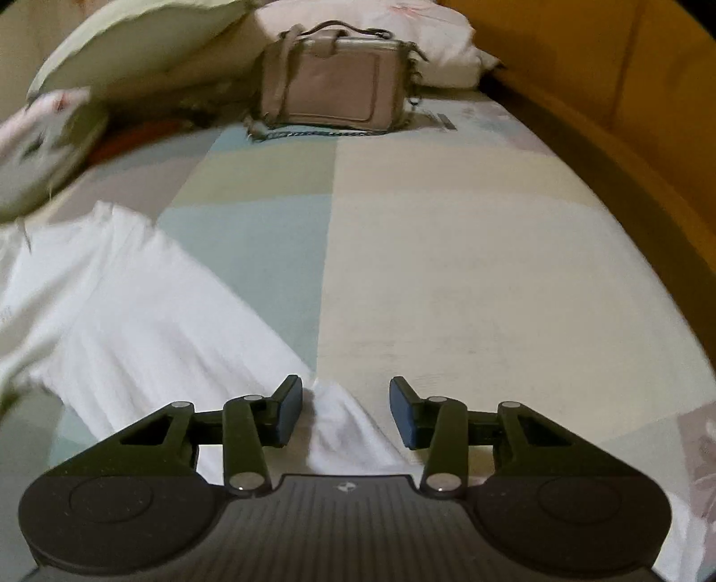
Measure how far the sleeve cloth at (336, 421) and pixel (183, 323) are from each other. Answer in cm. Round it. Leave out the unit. 12
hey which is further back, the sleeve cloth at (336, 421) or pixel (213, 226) pixel (213, 226)
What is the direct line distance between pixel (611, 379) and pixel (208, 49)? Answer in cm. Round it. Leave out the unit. 67
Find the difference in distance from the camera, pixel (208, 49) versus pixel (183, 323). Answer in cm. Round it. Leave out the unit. 21
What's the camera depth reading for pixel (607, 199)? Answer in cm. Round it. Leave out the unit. 28
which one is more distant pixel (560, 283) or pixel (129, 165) pixel (129, 165)
